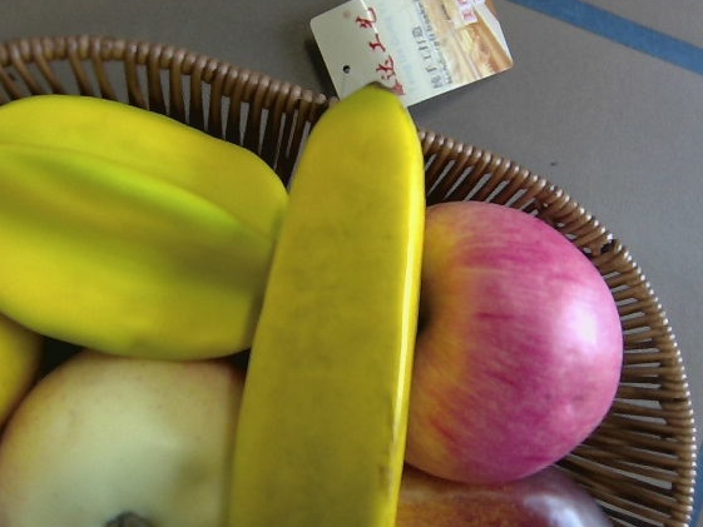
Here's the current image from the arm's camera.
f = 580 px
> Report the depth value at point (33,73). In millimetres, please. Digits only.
170
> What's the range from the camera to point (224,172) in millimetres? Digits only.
161
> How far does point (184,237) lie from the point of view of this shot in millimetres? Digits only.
149
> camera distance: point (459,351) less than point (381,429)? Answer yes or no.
no
